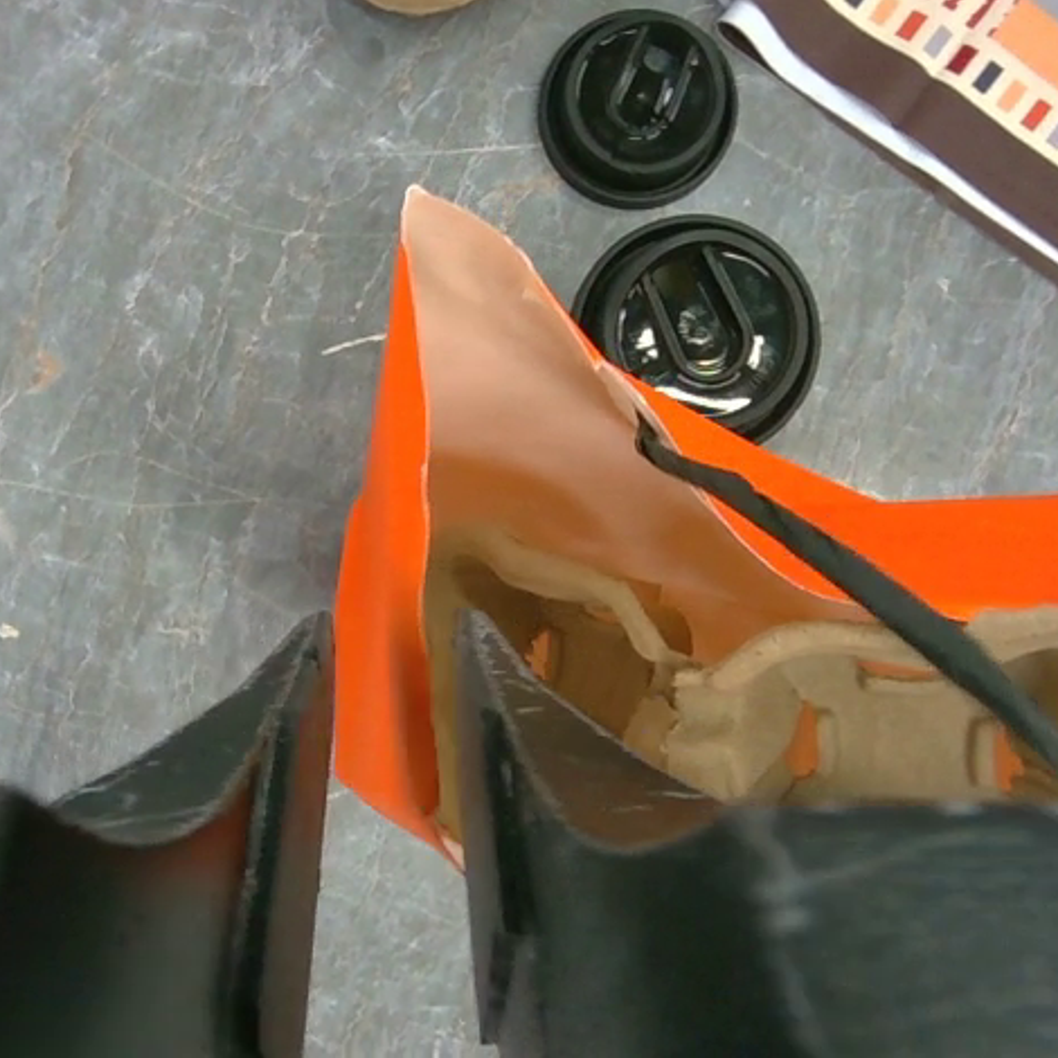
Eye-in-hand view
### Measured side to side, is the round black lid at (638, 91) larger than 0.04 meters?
yes

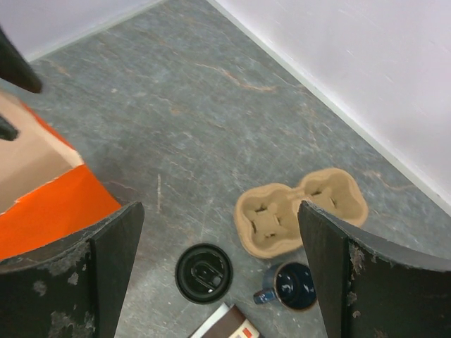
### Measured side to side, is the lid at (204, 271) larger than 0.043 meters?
yes

